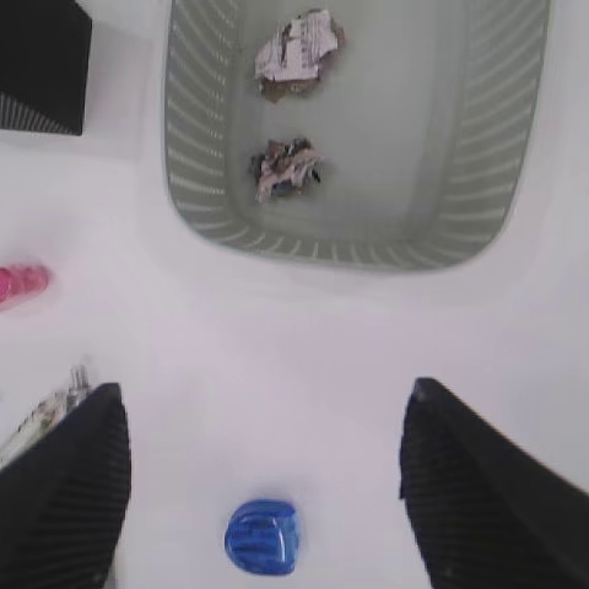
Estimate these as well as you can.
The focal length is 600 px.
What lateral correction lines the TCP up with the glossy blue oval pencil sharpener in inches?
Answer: Right by 0.1 inches
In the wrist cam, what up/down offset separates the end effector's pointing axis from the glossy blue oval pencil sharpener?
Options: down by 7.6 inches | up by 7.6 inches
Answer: down by 7.6 inches
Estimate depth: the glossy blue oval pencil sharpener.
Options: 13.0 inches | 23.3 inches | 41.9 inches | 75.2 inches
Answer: 13.0 inches
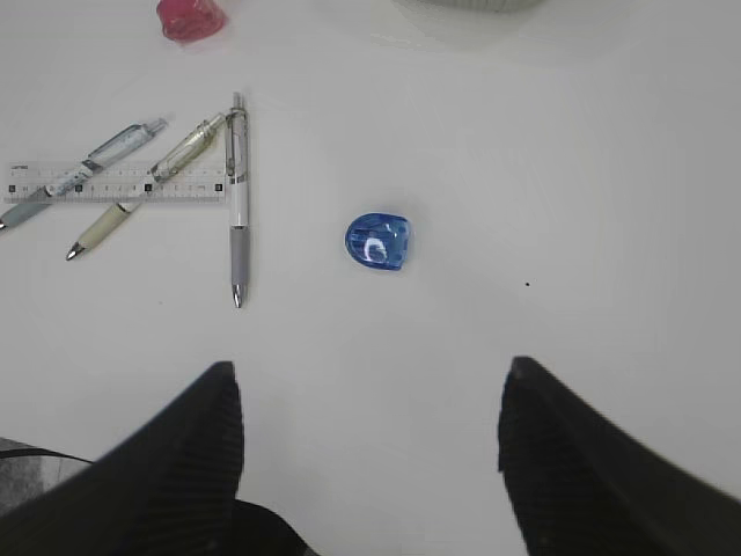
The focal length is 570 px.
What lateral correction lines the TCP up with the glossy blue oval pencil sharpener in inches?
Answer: Right by 0.4 inches
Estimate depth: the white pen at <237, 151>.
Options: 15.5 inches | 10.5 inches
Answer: 15.5 inches
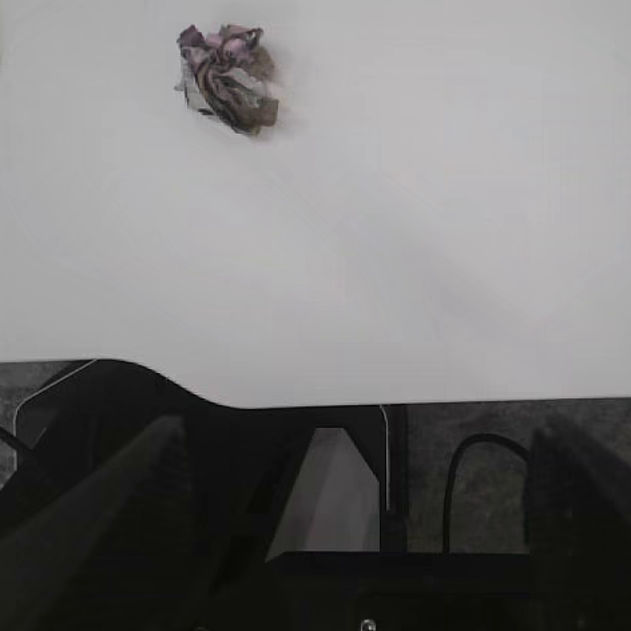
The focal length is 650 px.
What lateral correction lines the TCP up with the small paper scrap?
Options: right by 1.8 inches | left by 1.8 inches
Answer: left by 1.8 inches
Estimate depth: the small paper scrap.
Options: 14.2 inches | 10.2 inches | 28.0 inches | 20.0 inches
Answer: 10.2 inches
